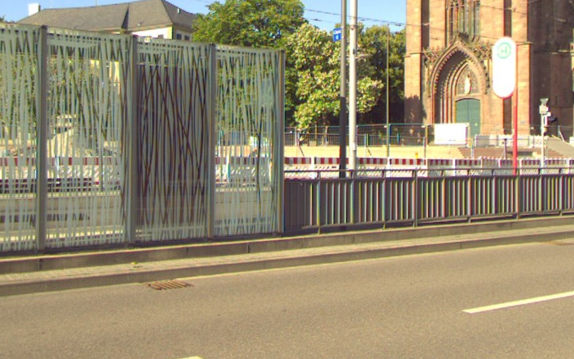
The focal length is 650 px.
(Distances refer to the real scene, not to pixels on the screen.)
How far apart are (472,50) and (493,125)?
7.96 metres

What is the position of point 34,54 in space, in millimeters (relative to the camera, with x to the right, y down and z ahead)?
(-3031, -1438, 7479)

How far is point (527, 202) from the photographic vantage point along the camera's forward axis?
540 inches

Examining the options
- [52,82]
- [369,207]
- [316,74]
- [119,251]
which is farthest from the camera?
[316,74]

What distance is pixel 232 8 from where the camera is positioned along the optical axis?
67.3 meters

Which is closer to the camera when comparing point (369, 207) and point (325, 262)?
point (325, 262)

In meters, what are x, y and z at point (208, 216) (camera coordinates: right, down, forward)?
(-1.11, 0.49, 9.03)

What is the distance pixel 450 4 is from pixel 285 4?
1861cm

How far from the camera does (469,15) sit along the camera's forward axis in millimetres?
73261

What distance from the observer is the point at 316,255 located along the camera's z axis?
957 cm

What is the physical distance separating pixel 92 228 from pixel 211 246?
1754mm

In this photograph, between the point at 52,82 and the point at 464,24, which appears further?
the point at 464,24

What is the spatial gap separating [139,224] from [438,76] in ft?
227

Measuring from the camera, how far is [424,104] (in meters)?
74.0

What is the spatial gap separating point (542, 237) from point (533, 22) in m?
68.0

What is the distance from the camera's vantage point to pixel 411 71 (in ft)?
243

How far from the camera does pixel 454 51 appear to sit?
241ft

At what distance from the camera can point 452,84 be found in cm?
7471

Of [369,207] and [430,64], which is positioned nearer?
[369,207]

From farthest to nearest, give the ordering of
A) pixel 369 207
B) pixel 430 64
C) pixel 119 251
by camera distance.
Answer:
pixel 430 64 > pixel 369 207 > pixel 119 251

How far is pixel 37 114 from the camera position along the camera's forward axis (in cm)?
753

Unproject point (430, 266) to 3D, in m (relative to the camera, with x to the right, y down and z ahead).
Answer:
(1.83, 1.07, 8.93)

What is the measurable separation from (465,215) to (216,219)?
4.74 metres
